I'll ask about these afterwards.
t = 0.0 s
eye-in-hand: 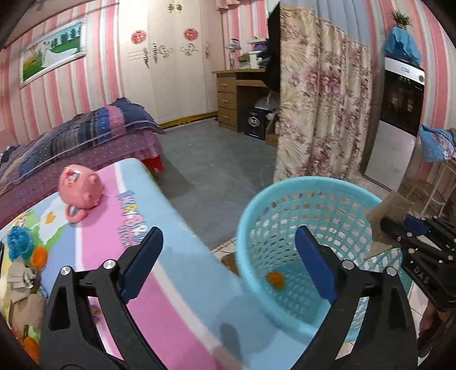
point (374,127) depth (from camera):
958 mm.
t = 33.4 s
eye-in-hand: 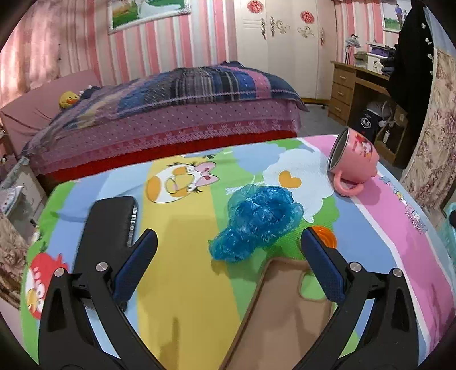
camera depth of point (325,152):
288 mm.
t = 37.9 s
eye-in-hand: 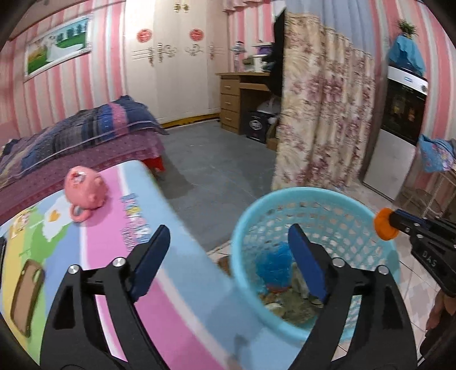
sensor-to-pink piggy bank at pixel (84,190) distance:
226 mm.
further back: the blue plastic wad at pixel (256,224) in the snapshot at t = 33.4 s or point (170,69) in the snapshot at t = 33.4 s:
Point (170,69) in the snapshot at t = 33.4 s.
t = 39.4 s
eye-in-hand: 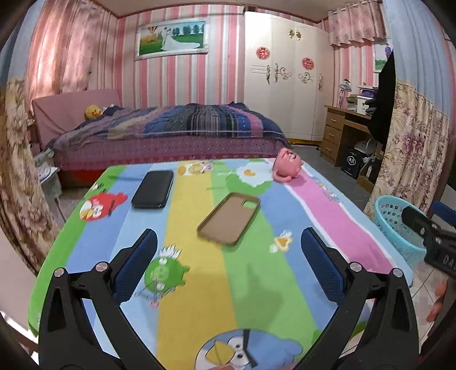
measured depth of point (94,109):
1709 mm.
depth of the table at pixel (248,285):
210 mm.
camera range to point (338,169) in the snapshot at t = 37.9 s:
952 mm.
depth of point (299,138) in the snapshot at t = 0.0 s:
629 mm.
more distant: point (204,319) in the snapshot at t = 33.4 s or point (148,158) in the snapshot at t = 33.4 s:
Point (148,158) in the snapshot at t = 33.4 s.
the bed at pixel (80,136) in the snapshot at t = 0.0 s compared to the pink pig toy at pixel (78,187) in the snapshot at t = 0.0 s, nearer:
The pink pig toy.
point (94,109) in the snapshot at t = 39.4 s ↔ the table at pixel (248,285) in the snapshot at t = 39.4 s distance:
2587 mm.
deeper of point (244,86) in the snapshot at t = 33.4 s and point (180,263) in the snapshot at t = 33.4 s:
Point (244,86) in the snapshot at t = 33.4 s.
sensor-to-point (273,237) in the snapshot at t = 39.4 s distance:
291 mm.
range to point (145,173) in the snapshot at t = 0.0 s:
347 mm.
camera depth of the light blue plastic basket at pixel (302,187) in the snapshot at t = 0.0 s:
273 mm.
